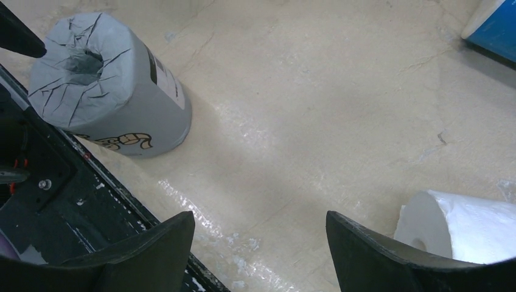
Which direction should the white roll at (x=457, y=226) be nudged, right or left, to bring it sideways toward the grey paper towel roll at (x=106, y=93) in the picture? left
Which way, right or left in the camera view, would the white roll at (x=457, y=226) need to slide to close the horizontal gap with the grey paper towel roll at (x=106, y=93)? left
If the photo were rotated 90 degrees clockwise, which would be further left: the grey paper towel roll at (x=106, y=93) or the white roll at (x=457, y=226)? the white roll
